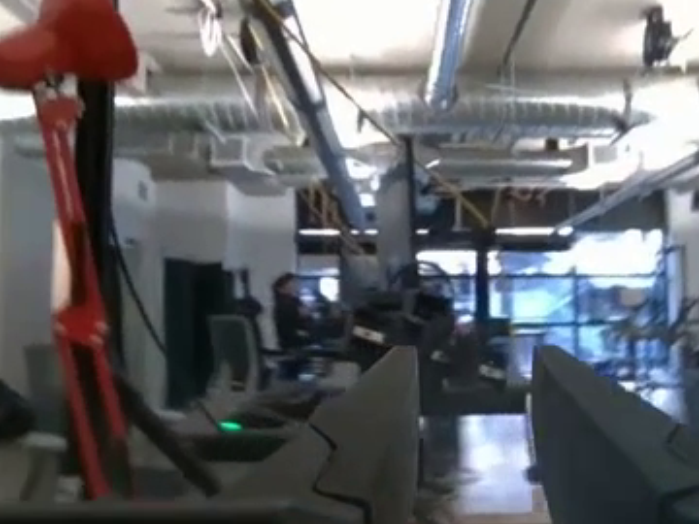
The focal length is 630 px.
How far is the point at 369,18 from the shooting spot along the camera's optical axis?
3791mm

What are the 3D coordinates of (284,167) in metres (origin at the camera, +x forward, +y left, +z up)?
(5.678, 0.556, 0.834)

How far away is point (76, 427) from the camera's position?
0.679 metres

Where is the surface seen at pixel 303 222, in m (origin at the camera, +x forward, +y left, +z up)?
(5.601, 0.381, 0.348)

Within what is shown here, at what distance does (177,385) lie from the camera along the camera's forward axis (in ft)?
17.614

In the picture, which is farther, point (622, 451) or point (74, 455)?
point (74, 455)

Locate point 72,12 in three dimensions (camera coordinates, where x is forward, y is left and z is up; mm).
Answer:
(673, 280, 255)

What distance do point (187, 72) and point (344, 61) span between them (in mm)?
1228

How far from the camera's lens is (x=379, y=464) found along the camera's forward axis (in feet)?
0.212

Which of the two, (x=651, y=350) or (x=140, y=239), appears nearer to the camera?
(x=651, y=350)

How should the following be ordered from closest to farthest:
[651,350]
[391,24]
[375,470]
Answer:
[375,470] < [391,24] < [651,350]

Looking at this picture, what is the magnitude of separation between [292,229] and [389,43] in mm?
2075

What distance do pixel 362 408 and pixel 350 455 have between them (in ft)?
0.041

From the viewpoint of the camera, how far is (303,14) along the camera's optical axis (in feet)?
12.394

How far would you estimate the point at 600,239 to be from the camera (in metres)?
5.273

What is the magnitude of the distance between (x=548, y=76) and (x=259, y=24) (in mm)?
2176

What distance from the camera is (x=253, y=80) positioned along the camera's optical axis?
4711 mm

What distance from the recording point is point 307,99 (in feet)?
13.929

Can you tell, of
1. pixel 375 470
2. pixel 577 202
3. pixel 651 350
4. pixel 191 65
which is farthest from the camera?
pixel 577 202

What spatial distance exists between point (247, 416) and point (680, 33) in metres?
3.829

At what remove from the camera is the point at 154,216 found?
5.736 meters

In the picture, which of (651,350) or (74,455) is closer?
(74,455)

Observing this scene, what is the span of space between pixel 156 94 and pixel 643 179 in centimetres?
400.8
